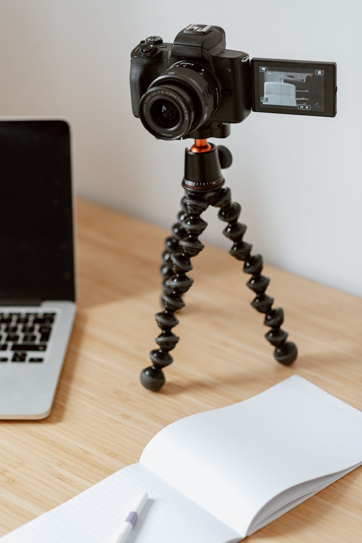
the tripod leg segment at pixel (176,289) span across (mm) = 19
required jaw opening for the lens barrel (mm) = 57
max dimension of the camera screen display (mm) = 74
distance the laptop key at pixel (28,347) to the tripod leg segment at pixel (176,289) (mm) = 177
